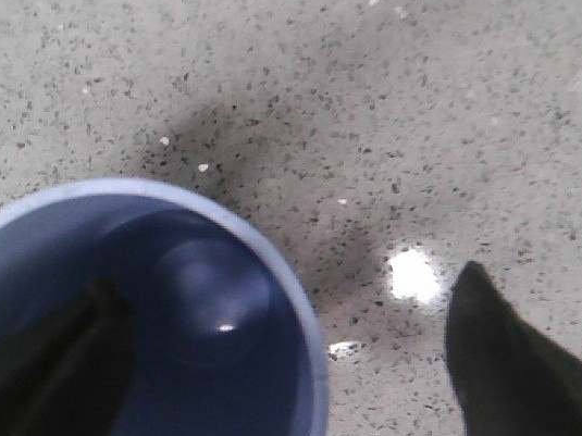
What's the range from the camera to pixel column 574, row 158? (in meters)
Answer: Around 0.201 meters.
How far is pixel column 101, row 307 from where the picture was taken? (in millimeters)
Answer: About 94 millimeters from the camera.
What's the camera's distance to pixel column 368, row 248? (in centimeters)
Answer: I'd estimate 20.2 centimeters.
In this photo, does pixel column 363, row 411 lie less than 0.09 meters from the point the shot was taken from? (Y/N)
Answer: N.
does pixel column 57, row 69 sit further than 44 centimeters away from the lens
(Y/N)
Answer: N.
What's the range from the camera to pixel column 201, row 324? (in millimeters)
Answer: Roughly 197 millimeters.
